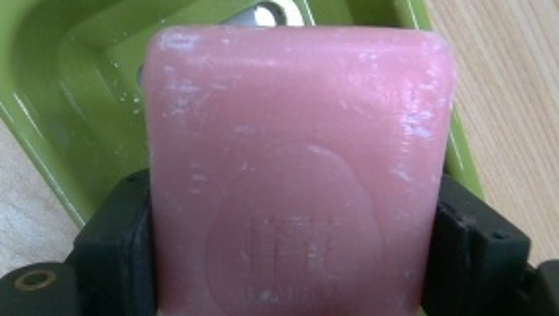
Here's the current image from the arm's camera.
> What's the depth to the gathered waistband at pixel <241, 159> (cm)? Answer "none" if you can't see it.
none
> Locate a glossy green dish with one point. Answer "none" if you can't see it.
<52, 76>
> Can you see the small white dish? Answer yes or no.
no
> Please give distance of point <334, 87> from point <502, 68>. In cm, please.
roughly 10.3 centimeters
